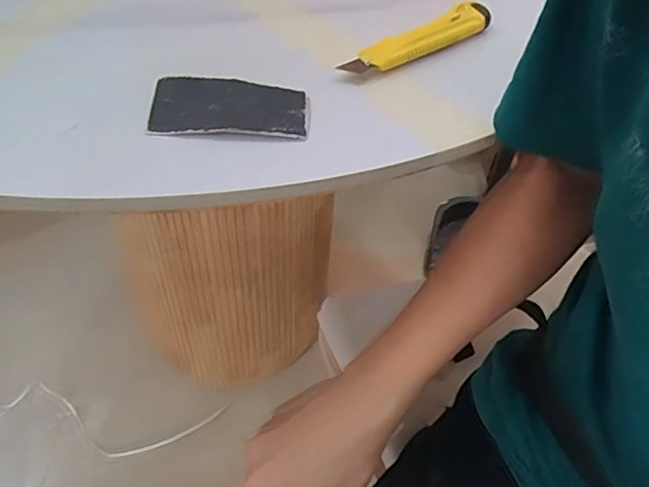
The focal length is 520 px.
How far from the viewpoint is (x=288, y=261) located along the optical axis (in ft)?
2.775

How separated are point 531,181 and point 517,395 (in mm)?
155

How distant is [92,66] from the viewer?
0.449 metres

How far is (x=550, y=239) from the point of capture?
0.354 metres

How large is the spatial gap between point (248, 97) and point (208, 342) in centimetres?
64.1

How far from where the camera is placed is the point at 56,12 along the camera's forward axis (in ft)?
1.430

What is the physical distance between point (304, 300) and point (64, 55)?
0.610 m

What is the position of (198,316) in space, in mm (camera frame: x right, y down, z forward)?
(-211, 121, 874)

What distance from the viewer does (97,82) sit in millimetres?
469

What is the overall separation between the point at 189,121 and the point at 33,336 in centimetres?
119.0

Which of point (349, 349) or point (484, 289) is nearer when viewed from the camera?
point (484, 289)

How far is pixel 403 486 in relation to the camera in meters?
0.385

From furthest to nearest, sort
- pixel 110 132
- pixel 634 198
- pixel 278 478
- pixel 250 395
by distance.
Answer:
1. pixel 250 395
2. pixel 110 132
3. pixel 278 478
4. pixel 634 198

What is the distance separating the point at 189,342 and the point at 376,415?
25.25 inches

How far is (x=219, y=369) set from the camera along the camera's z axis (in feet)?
3.089

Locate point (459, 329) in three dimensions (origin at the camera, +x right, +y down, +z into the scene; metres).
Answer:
(0.088, 0.056, 0.349)

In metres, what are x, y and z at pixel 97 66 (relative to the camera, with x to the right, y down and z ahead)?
(-0.201, -0.156, 0.451)

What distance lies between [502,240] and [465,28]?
191 millimetres

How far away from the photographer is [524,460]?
0.364 metres

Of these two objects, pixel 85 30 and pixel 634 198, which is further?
pixel 85 30

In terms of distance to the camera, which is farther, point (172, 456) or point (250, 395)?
point (250, 395)

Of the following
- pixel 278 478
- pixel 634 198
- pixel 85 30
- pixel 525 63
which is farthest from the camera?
pixel 85 30

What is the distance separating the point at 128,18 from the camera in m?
0.443
